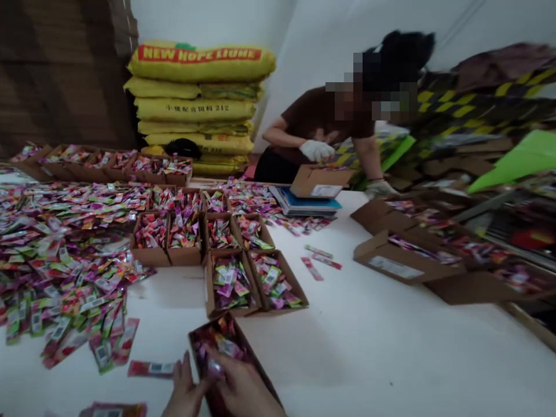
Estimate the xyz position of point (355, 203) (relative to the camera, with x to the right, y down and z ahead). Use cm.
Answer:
(41.4, -4.0, 136.1)

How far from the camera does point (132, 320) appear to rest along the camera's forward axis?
416 millimetres

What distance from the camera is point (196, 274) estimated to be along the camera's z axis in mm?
596

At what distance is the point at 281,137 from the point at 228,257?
76.0 centimetres

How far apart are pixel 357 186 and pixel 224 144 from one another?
2.163m

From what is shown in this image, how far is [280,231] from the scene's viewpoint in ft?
3.138

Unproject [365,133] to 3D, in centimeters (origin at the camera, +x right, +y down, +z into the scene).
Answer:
(38.9, -49.0, 113.9)

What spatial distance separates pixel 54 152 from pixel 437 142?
137.64 inches

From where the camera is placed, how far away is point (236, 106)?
4.374 ft

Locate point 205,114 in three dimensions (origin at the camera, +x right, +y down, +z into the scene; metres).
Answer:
(-0.515, -0.935, 1.251)

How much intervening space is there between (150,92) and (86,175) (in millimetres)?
939

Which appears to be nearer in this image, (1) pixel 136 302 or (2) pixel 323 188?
(1) pixel 136 302

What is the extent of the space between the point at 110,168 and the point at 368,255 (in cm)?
128.8

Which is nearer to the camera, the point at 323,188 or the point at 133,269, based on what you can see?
the point at 133,269

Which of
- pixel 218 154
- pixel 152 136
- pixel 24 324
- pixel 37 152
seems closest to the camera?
pixel 24 324

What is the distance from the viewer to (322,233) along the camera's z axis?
105.6 cm

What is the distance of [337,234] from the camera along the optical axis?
1089 millimetres

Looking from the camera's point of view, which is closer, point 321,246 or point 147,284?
point 147,284

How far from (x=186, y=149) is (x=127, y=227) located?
861 mm

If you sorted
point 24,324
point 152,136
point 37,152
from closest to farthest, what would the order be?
point 24,324 → point 37,152 → point 152,136

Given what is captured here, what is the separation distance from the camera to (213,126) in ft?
4.594

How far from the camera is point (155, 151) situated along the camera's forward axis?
1.108 m

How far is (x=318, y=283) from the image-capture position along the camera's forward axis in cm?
78.3
